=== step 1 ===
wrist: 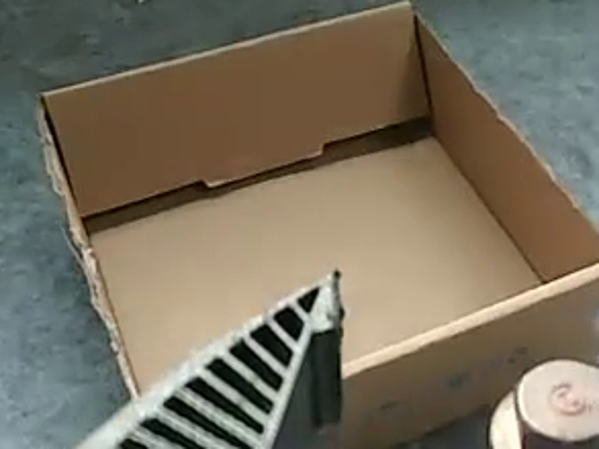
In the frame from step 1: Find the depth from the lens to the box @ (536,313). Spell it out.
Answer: Twenty-seven centimetres
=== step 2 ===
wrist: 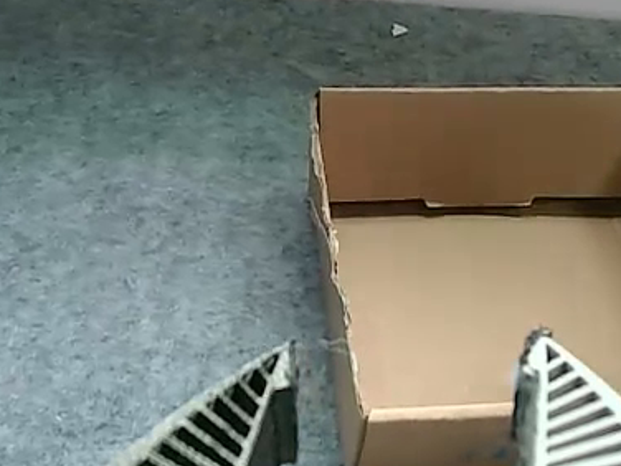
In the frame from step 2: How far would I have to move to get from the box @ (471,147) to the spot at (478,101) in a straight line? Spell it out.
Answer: Two centimetres
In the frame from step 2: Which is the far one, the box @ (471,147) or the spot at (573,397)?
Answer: The box @ (471,147)
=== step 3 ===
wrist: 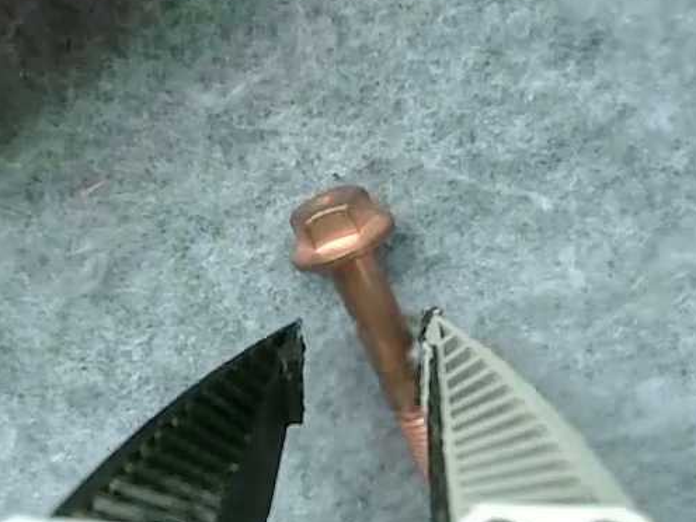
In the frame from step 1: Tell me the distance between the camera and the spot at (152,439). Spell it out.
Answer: Ten centimetres
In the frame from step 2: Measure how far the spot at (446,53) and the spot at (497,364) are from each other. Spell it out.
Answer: Twenty-one centimetres
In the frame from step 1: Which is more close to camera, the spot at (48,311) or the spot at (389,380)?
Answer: The spot at (389,380)
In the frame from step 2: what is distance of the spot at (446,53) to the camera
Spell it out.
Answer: Forty-two centimetres
